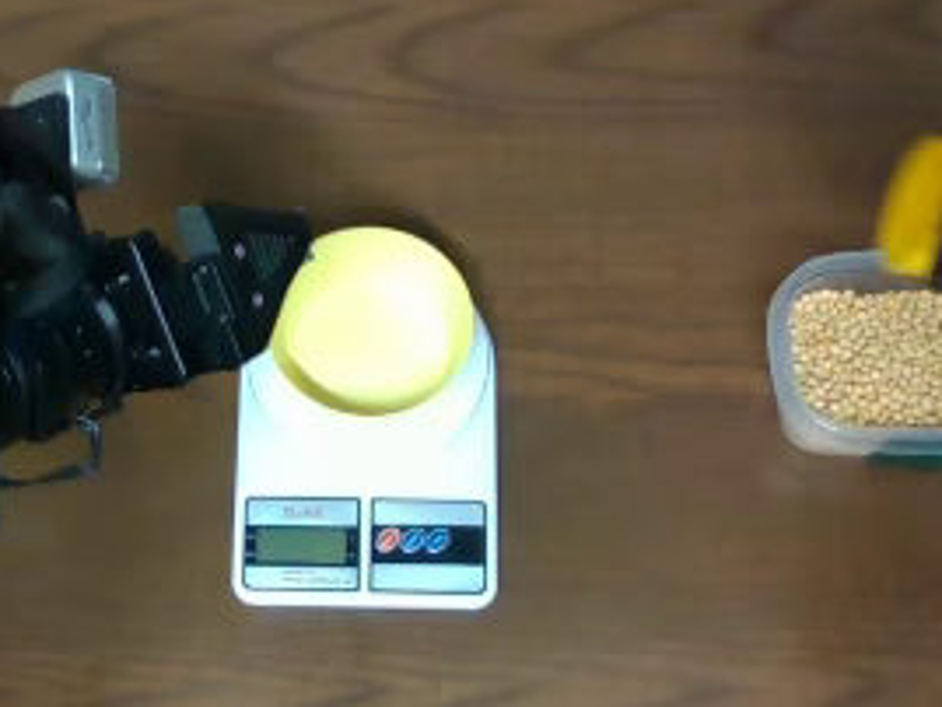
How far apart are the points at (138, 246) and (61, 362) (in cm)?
5.4
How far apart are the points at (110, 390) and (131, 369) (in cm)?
2.1
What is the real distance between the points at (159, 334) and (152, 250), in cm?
3.3
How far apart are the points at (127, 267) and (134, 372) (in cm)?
4.8
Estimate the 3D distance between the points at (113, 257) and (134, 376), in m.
0.053
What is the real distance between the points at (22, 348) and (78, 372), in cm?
2.8
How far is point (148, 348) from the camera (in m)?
0.644
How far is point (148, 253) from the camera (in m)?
0.625
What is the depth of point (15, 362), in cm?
61.0
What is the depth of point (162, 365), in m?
0.643
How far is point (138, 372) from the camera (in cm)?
65.6
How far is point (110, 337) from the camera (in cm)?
64.1
